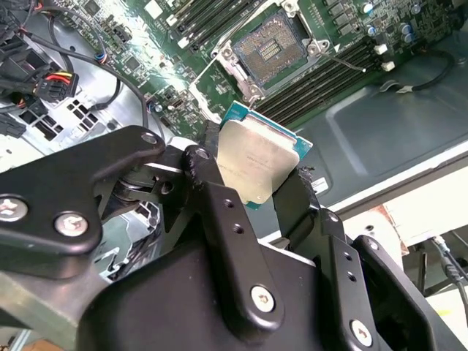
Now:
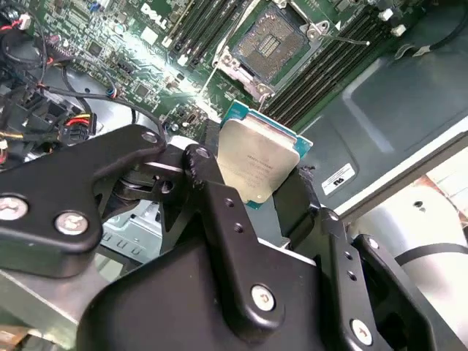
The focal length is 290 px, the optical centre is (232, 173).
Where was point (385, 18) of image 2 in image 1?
[379, 52]
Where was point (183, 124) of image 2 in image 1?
[169, 107]
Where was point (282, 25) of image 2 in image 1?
[287, 34]
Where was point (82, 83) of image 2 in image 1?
[68, 40]
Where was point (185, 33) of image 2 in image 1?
[191, 16]
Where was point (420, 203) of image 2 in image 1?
[371, 227]
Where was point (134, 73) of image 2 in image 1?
[128, 43]
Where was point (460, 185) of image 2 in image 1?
[406, 217]
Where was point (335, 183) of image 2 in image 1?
hidden
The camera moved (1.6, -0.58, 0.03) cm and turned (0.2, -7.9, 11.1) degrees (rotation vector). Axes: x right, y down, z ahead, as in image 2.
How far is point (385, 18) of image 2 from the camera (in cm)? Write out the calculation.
Same point in image 1: (379, 52)
Lens distortion: small
With the camera's turn undone = (379, 52) rotated by (-0.2, 7.9, -11.1) degrees = (404, 12)
Disparity in x = 404 - 385 = 19 px
Pixels from centre = 404 - 232 = 172 px
Depth = (focal length * move right - pixels from centre * move ahead) / disparity = (290 * 1.6 - 172 * 0.03) / 19 = (464 - 5.16) / 19 = 458.84 / 19 = 24.1 cm
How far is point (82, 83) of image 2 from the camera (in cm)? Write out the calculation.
Same point in image 1: (68, 40)
Lens distortion: small
With the camera's turn undone = (68, 40) rotated by (-0.2, 7.9, -11.1) degrees = (97, 78)
Disparity in x = 97 - 82 = 15 px
Pixels from centre = 97 - 232 = -135 px
Depth = (focal length * move right - pixels from centre * move ahead) / disparity = (290 * 1.6 - (-135) * 0.03) / 15 = (464 - (-4.05)) / 15 = 468.05 / 15 = 31.2 cm
